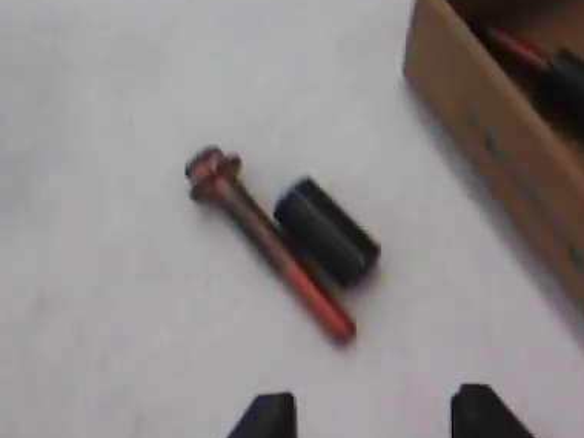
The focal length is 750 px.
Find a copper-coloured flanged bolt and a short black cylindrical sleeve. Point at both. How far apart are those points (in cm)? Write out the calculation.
Copper-coloured flanged bolt: at (272, 248), depth ≈ 23.8 cm
Short black cylindrical sleeve: at (328, 231), depth ≈ 23.4 cm
Offset in the image plane ≈ 1.8 cm
Depth offset = 23.8 − 23.4 = 0.4 cm
Straight-line distance = √(offset in the image plane² + depth offset²) = √(1.8² + 0.4²) = 1.8 cm
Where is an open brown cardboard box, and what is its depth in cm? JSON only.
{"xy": [557, 251], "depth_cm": 23.8}
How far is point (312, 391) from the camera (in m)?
0.235
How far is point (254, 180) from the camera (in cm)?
25.6
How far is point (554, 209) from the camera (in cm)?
22.4
